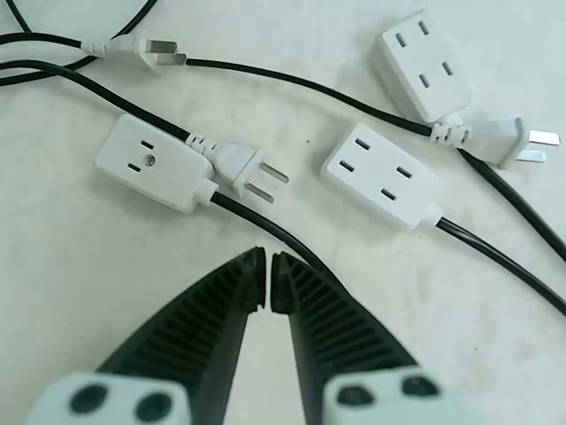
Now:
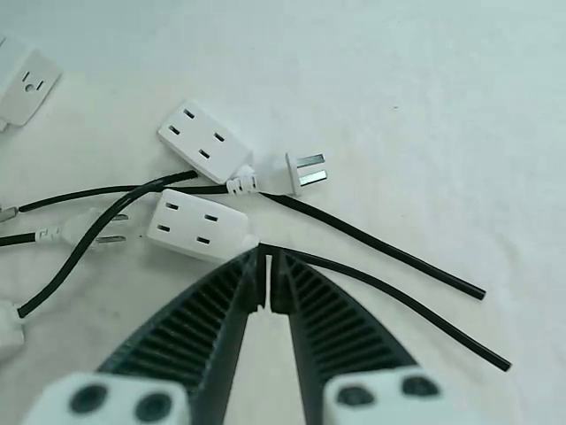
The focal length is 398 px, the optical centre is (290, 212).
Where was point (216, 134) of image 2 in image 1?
[445, 63]
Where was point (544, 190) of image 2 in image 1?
out of view
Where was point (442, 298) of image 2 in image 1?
out of view
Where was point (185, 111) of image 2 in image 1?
[420, 23]
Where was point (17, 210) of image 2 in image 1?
[185, 60]
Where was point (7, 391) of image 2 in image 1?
[122, 244]
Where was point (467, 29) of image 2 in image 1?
out of view
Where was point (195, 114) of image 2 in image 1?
[431, 31]
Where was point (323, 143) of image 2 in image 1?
[546, 123]
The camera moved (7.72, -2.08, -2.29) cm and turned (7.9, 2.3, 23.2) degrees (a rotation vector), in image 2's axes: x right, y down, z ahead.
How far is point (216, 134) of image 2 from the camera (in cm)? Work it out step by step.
In image 1: (445, 63)
Lens distortion: small
Without the rotation = (445, 63) rotated by (-7.9, -2.3, -23.2) degrees = (364, 81)
Shift in x = 364 − 216 = 148 px
Pixels from centre = 364 − 290 = 74 px
Depth = (focal length × move right − pixels from centre × move ahead) ÷ shift = (398 × 7.72 − 74 × (-2.29)) ÷ 148 = (3072.56 − (-169.46)) ÷ 148 = 3242.02 ÷ 148 = 21.9 cm
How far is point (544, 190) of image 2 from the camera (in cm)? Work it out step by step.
In image 1: out of view, so can't triangulate
Depth by eye ≈ 21.2 cm
